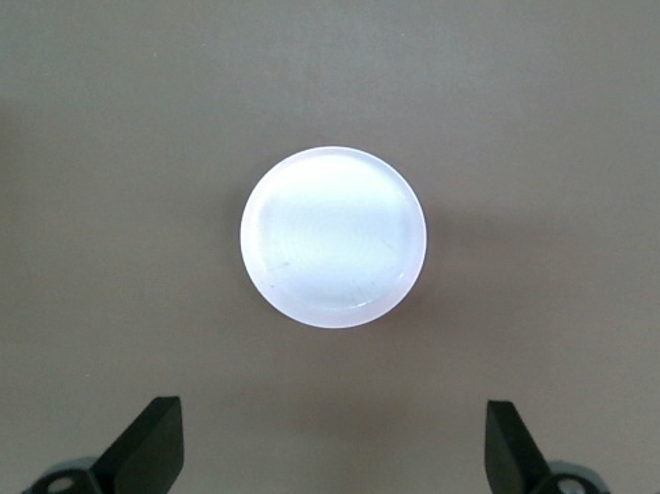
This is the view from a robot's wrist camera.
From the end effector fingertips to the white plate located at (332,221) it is 0.371 m.
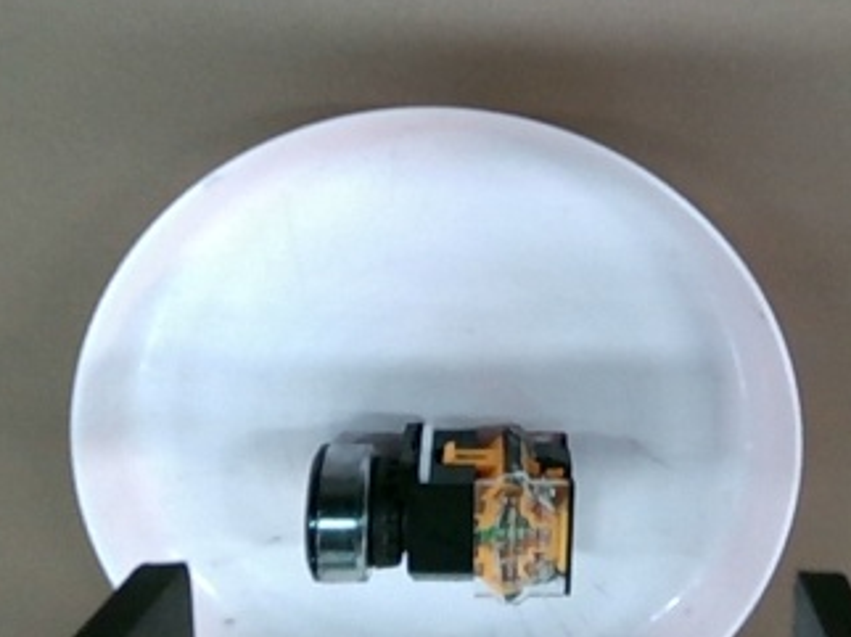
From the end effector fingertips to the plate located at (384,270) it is 0.117 m.
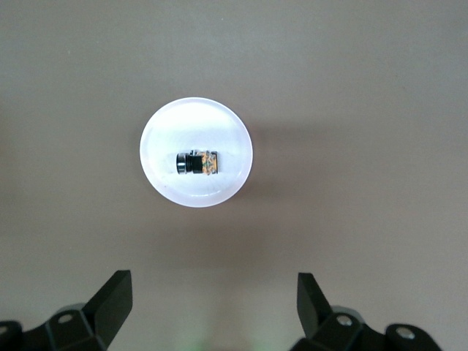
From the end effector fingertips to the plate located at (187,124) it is 0.342 m.
